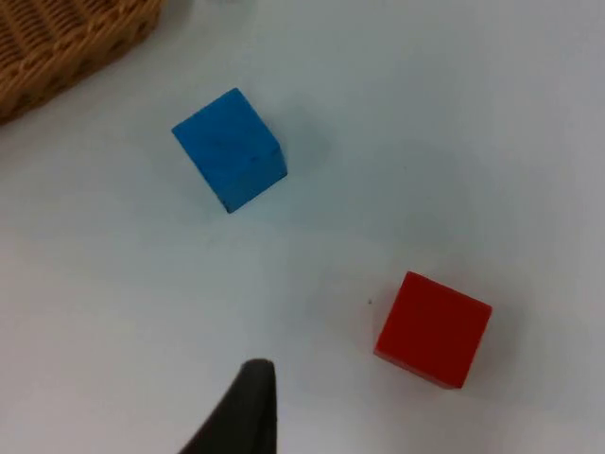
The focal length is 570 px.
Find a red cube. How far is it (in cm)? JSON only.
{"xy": [436, 325], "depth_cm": 31.1}
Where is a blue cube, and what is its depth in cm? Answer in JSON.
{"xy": [228, 141], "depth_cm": 35.1}
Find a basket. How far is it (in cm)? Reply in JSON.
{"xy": [51, 61], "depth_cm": 36.2}
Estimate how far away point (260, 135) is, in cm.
35.0
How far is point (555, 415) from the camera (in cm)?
34.0
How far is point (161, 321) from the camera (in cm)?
37.4
